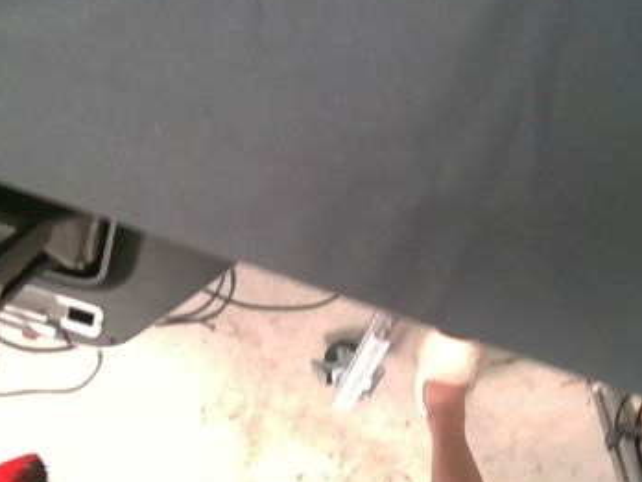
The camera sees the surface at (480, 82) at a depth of 20.5 centimeters.
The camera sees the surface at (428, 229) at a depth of 23.1 centimeters.
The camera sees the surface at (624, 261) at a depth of 23.1 centimeters.
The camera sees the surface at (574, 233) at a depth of 22.8 centimeters.
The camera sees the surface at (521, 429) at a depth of 157.4 centimeters.
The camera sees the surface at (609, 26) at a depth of 19.5 centimeters.
